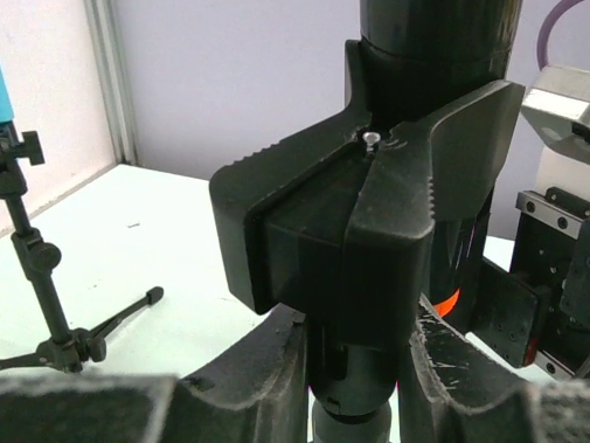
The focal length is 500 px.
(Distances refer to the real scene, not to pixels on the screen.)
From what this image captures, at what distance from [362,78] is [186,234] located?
1.974 feet

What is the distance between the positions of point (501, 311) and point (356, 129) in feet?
0.653

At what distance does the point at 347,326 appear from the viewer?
0.285ft

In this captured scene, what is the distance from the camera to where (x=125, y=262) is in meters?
0.638

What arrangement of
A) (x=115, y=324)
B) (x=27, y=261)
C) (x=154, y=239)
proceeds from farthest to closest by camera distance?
(x=154, y=239) → (x=115, y=324) → (x=27, y=261)

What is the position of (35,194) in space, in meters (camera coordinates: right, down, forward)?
(-0.359, -0.037, 0.757)

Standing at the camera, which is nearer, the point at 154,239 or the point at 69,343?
the point at 69,343

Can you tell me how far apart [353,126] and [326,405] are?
6.8cm

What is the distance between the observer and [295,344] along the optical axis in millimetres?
95

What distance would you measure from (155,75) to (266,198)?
806 millimetres

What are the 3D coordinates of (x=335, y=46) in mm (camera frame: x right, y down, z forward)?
(58, -243, 699)

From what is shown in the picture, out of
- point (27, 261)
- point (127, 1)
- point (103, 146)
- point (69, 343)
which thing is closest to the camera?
point (27, 261)

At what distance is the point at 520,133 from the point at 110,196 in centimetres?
59.5

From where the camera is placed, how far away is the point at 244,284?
0.090 meters

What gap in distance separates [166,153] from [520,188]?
584mm

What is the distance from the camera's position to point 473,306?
0.273m

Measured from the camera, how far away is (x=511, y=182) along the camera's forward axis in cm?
69.9

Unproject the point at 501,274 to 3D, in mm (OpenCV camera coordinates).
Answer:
(109, 28, 253)

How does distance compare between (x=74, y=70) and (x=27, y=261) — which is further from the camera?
(x=74, y=70)

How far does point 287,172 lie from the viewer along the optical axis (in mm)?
88

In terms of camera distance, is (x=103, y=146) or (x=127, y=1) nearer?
(x=127, y=1)

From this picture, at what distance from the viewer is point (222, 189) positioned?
3.38 inches

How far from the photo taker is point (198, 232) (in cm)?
69.5
